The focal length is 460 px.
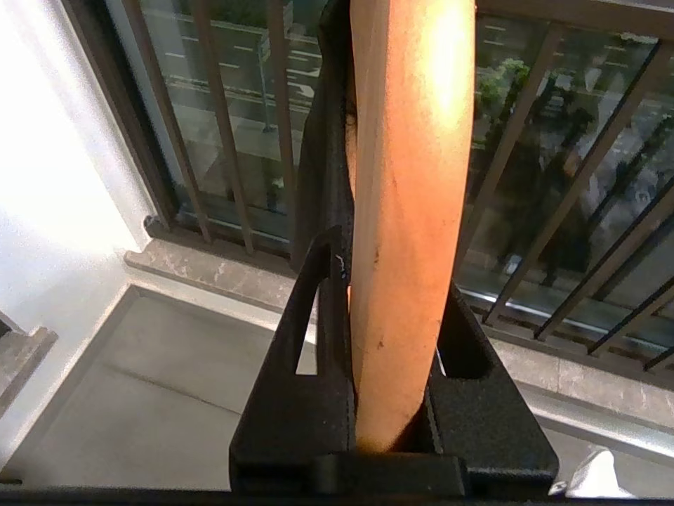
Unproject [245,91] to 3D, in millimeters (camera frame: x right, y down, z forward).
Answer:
(-169, -297, 840)

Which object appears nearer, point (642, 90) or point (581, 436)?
point (642, 90)

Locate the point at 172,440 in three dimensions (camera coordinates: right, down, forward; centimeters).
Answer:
(-47.7, 54.1, 130.8)

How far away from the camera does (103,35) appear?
2.859ft

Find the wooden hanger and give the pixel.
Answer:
[408,211]

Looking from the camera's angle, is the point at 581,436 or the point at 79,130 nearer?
the point at 79,130

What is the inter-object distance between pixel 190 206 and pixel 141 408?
623mm

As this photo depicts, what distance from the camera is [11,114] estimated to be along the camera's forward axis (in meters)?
0.867

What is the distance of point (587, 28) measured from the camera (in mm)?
555

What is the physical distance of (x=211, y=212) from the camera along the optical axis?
120.5cm

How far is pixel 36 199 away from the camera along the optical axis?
1.009 meters

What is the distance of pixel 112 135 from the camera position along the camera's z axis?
1076 millimetres

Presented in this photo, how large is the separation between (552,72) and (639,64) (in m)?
0.101

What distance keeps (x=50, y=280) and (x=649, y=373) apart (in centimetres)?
150.0

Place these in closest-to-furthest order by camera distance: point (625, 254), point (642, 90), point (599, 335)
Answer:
point (642, 90), point (625, 254), point (599, 335)

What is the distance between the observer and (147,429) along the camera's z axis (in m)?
1.327

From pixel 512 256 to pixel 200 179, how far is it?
0.747 metres

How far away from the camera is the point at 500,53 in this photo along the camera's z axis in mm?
640
